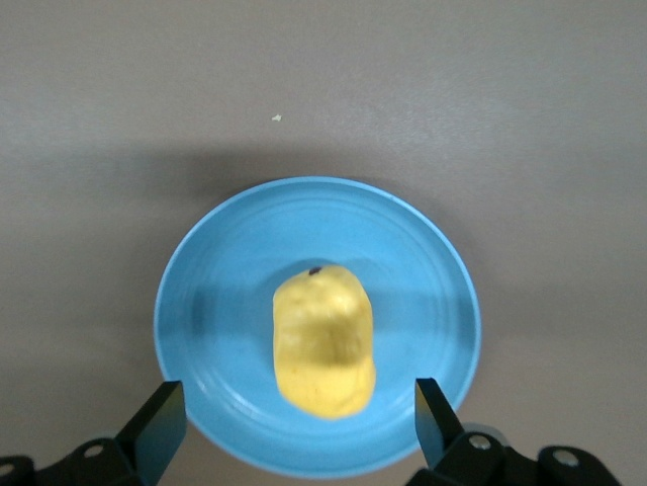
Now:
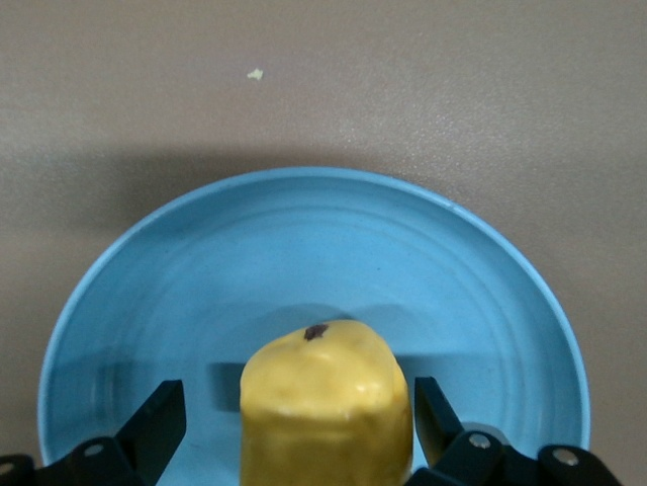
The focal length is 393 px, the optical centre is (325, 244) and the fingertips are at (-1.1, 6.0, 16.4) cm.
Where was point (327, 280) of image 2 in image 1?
[323, 244]
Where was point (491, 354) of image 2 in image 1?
[427, 289]
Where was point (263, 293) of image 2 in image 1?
[284, 251]
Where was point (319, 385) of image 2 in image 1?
[316, 297]
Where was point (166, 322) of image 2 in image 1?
[224, 270]
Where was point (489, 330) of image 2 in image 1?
[425, 274]
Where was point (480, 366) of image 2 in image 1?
[421, 296]
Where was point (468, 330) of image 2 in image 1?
[412, 274]
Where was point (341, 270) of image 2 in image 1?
[332, 237]
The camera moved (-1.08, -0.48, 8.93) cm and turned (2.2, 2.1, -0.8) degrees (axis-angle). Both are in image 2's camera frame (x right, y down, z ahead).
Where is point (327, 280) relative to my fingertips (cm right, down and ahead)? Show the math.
Match in image 1: (323, 244)
Lens distortion: small
With the camera's turn undone = (323, 244) rotated by (-2.2, -2.1, 0.8) degrees = (308, 259)
Disparity in y = 259 - 280 = -21 px
Pixels from centre = 259 - 244 = 15 px
Depth = (focal length * move down - pixels from centre * move ahead) / disparity = (393 * (-0.48) - 15 * 8.93) / (-21) = (-188.64 - 133.95) / (-21) = -322.59 / (-21) = 15.4 cm
Right of the camera = (x - centre x) * depth / focal length = (327 - 325) * 15.4 / 393 = 0.1 cm
Down from the camera = (y - centre y) * depth / focal length = (280 - 244) * 15.4 / 393 = 1.4 cm
From the fingertips = (right, down, depth) - fingertips = (0.1, 1.4, 15.4) - (-1.1, 6.0, 16.4) = (1.2, -4.6, -1.0) cm
Between the fingers? no
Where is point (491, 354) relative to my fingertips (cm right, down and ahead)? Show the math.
Match in image 1: (427, 289)
Lens distortion: small
With the camera's turn undone = (427, 289) rotated by (-2.2, -2.1, 0.8) degrees = (412, 305)
Disparity in x = 412 - 491 = -79 px
Pixels from centre = 412 - 325 = 87 px
Depth = (focal length * move right - pixels from centre * move ahead) / disparity = (393 * (-1.08) - 87 * 8.93) / (-79) = (-424.44 - 776.91) / (-79) = -1201.35 / (-79) = 15.2 cm
Right of the camera = (x - centre x) * depth / focal length = (491 - 325) * 15.2 / 393 = 6.4 cm
Down from the camera = (y - centre y) * depth / focal length = (354 - 244) * 15.2 / 393 = 4.3 cm
From the fingertips = (right, down, depth) - fingertips = (6.4, 4.3, 15.2) - (-1.1, 6.0, 16.4) = (7.5, -1.7, -1.2) cm
Between the fingers? no
